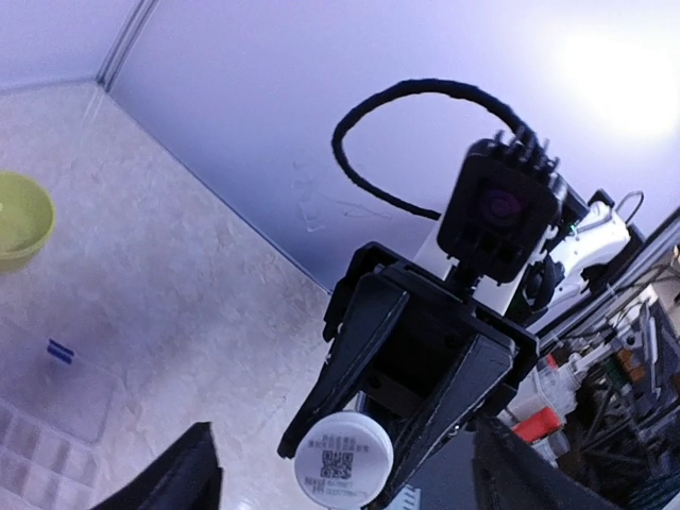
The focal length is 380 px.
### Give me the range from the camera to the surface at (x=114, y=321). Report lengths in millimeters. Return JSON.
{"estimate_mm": 323}

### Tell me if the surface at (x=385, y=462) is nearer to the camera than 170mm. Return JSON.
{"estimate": true}

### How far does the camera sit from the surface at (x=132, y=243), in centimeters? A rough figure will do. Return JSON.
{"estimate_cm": 41}

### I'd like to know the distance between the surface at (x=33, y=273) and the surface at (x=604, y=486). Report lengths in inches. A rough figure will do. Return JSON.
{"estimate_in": 143}

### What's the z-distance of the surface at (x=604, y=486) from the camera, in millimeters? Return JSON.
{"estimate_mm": 2146}

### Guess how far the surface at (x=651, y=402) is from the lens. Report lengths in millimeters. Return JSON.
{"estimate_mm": 2541}

